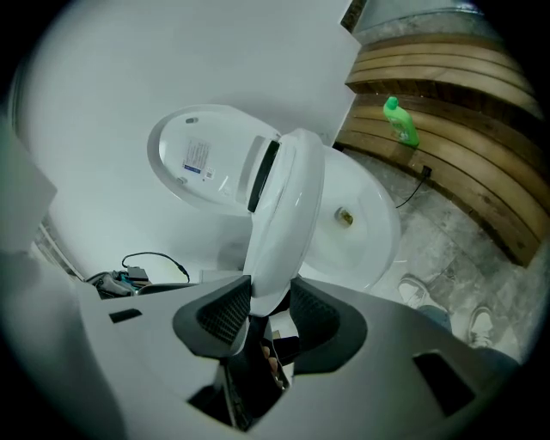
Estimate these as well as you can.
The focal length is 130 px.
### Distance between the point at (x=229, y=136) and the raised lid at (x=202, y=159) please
15.1 centimetres

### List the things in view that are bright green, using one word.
Bottle

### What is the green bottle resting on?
The green bottle is on the wooden steps.

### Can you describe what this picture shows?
A gripper is holding the raised seat of a white toilet in a room with a pale wall, a grey floor and curved wooden steps.

